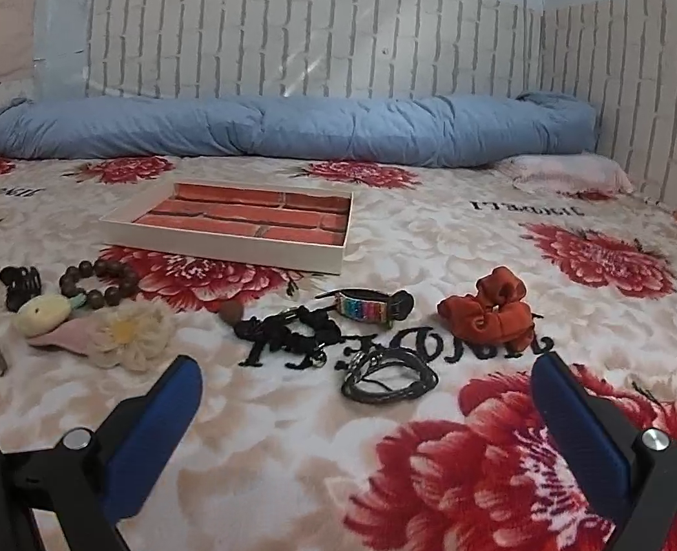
- At what distance from the camera does the point at <453, 132> appear in millimeters? Just the number.
= 1003
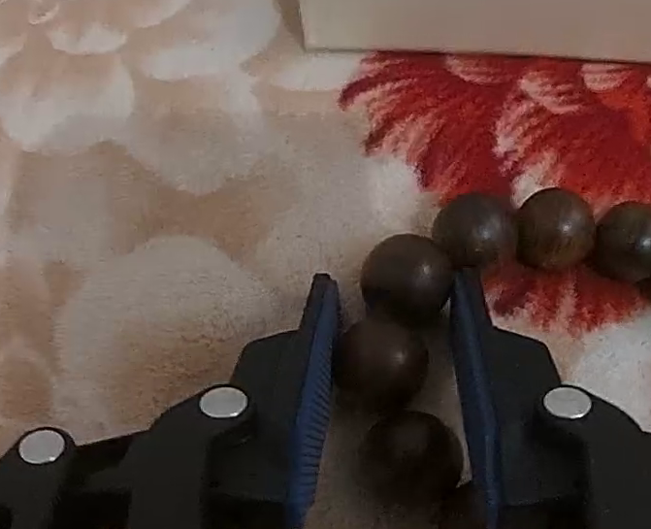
- At what distance from the camera does the point at <371, 227> appear in millimeters? Just the number.
= 145
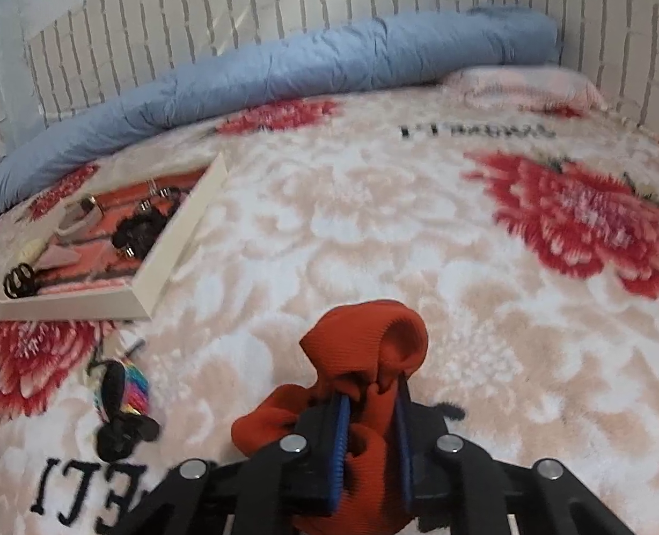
- At what distance from the camera does the point at <115, 171> appear in millimeters? Just the number.
= 565
